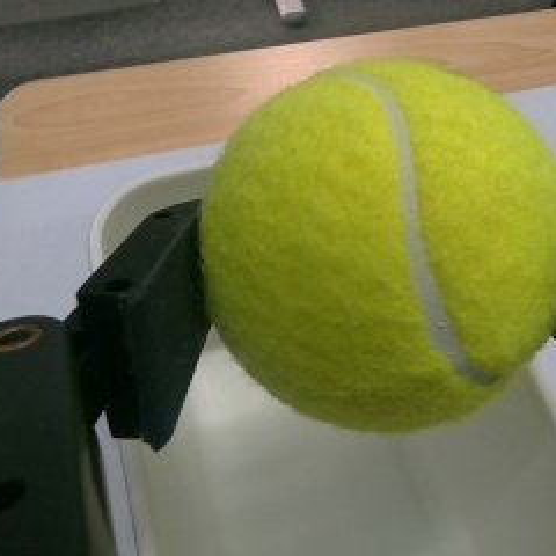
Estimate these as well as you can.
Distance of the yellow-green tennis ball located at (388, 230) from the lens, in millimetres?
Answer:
59 mm or so.
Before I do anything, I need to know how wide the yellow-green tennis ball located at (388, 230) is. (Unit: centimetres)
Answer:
Something like 5.3 cm.
